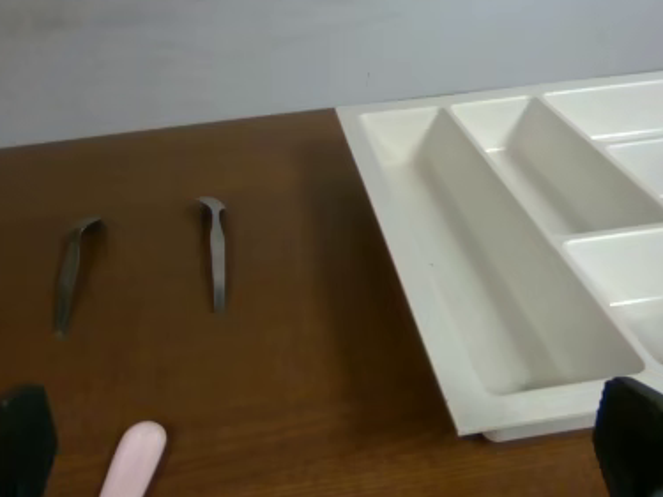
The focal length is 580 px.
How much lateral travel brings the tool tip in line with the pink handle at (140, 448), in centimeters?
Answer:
Left 9 cm.
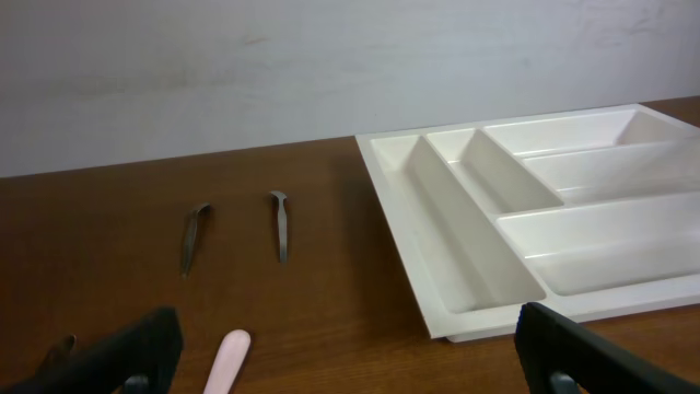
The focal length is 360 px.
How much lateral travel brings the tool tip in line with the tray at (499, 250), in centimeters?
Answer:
Right 13 cm.
